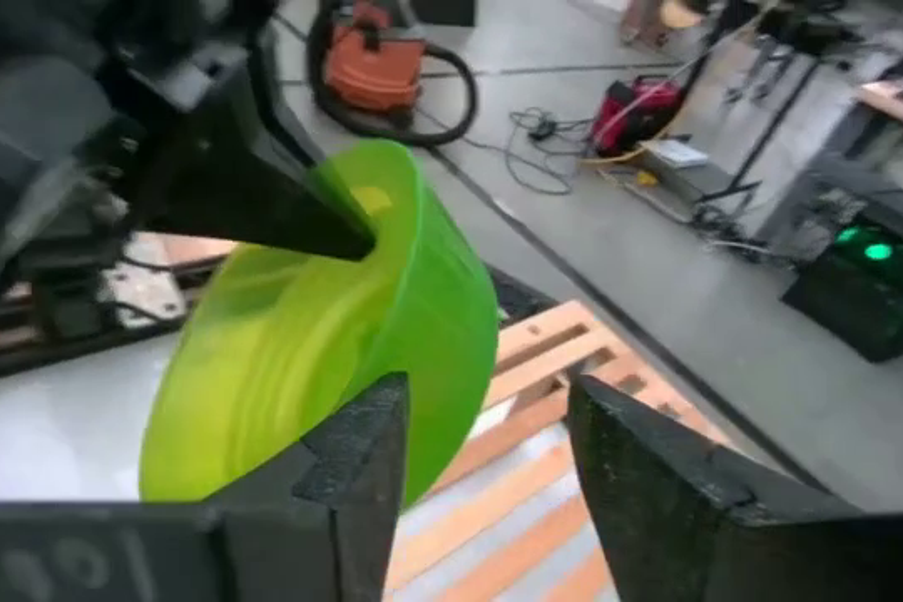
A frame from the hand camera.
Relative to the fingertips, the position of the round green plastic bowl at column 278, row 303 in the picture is higher.
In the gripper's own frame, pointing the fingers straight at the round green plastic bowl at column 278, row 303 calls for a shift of 7.6 centimeters left and 2.1 centimeters down.
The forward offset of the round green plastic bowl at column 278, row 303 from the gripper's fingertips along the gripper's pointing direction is 10.9 centimeters.
